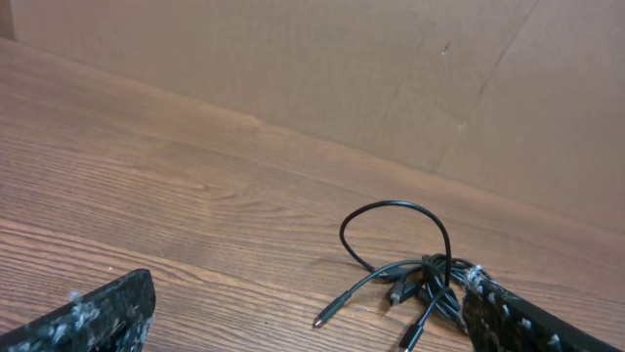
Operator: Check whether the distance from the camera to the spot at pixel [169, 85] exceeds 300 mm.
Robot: yes
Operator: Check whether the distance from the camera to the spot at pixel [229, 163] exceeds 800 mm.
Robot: no
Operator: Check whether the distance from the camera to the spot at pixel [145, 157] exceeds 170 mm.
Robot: yes
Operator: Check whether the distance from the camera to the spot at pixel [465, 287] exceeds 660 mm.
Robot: no
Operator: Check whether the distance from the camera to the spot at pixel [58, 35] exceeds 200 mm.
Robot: yes
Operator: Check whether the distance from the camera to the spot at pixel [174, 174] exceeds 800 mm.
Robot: no
